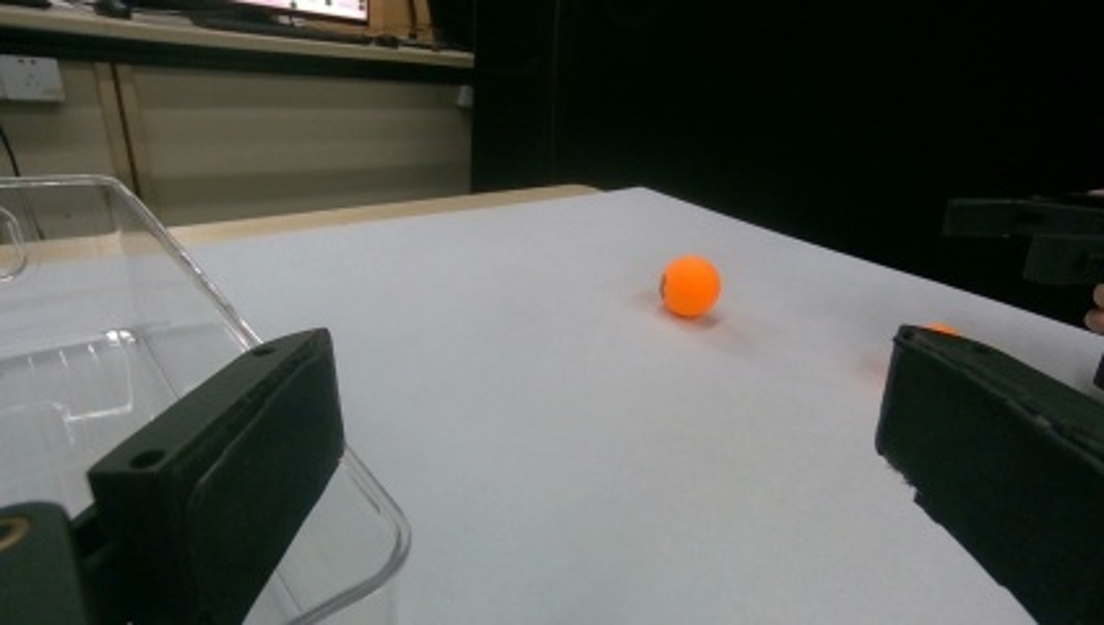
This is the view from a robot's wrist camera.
is the orange table tennis ball at (691,279) thinner than 20 mm across
nope
distance camera the orange table tennis ball at (691,279)
Answer in millimeters.
About 364 mm from the camera.
